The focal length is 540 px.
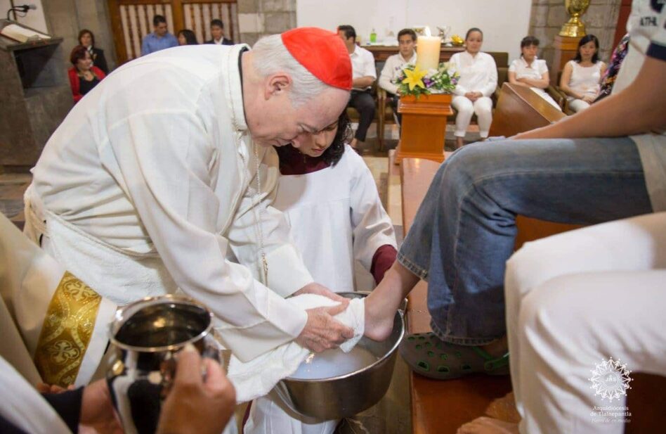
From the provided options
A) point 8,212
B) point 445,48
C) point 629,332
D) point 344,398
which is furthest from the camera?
point 445,48

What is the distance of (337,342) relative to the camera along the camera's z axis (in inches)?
60.7

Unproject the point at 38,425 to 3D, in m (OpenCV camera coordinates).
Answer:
(-0.45, 0.32, 0.83)

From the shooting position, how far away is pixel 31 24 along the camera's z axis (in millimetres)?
8430

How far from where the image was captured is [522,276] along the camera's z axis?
88 cm

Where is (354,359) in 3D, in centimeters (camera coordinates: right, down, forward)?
(7, 48, 182)

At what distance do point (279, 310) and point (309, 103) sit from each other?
57 cm

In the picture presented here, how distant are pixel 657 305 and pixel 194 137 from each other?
3.51ft

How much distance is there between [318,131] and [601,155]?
29.1 inches

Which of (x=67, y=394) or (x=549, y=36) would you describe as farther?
(x=549, y=36)

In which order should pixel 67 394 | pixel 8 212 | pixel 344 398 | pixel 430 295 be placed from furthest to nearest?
pixel 8 212 > pixel 344 398 > pixel 430 295 > pixel 67 394

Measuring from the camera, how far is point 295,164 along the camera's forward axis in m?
2.19

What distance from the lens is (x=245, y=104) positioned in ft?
4.90

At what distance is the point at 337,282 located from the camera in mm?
2217

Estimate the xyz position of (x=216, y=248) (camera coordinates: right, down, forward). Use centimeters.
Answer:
(-30, 8, 140)

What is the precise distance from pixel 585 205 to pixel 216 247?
878 mm

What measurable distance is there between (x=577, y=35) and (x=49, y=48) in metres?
6.54

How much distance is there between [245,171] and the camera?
1695 mm

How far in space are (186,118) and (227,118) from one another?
151mm

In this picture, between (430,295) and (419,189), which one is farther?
(419,189)

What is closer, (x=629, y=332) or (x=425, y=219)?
(x=629, y=332)

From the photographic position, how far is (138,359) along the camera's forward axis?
0.65 meters

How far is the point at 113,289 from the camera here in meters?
1.59
